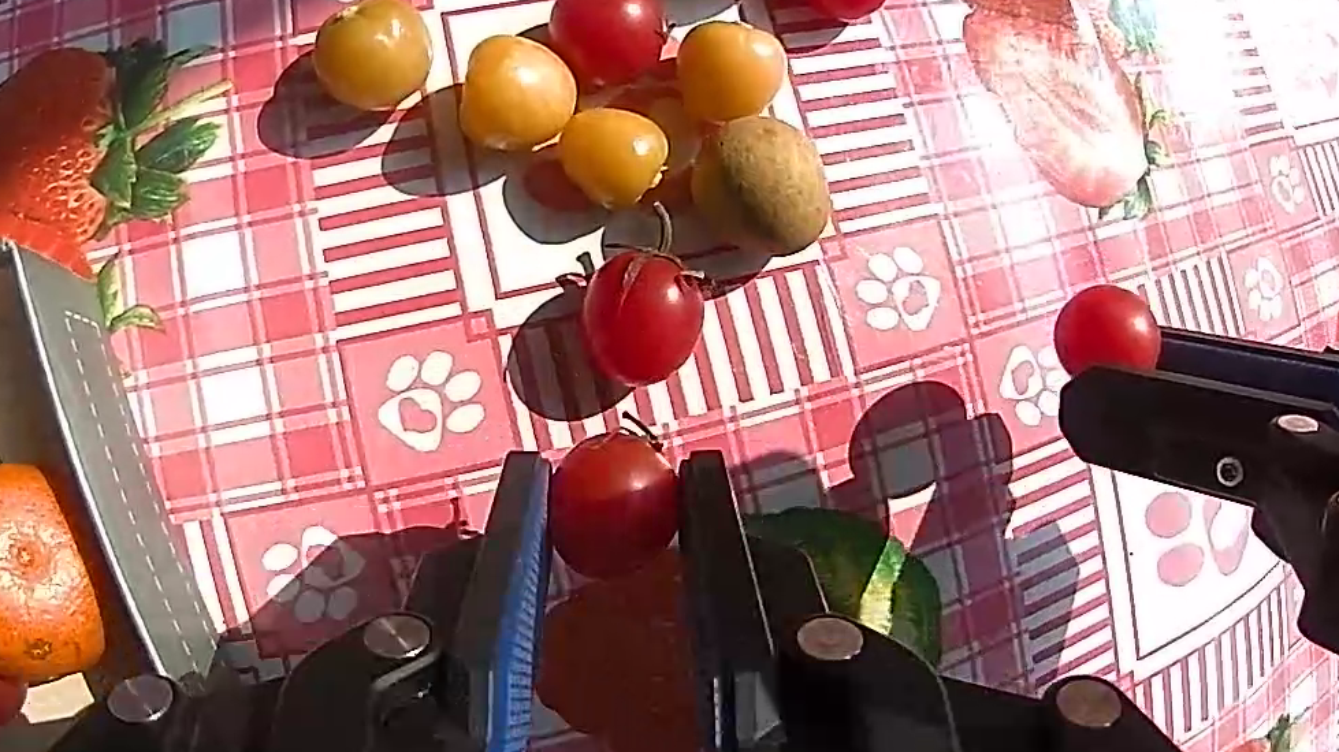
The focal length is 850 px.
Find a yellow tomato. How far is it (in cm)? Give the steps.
Pixel: (521, 93)
Edges: (463, 82), (573, 110)
Apparent span = √((573 - 463)² + (110 - 82)²) = 114 px
Real span ≈ 2.1 cm
Depth = focal length · real span / apparent span = 850 · 2.1 / 114 = 15.7 cm
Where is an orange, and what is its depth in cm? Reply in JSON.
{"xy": [11, 594], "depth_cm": 10.4}
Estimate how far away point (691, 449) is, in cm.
16.0
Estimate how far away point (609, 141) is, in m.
0.155
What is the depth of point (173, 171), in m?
0.155
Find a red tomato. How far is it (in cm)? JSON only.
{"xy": [1105, 321], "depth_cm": 13.8}
